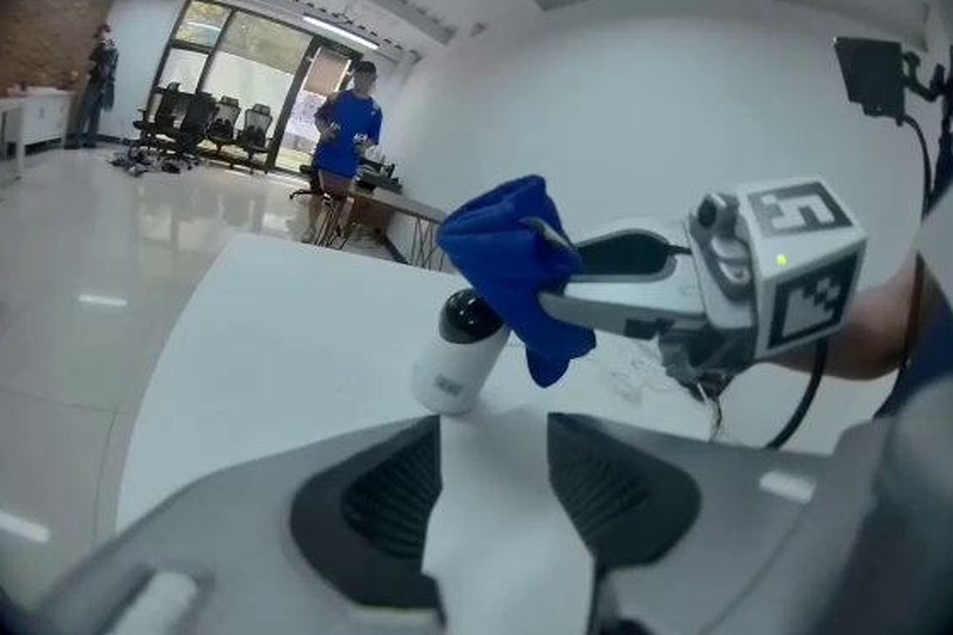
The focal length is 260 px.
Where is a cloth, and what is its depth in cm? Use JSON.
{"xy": [518, 259], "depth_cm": 13.0}
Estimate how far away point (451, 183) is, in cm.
199.8
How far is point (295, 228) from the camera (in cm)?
221.9
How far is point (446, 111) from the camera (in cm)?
227.5
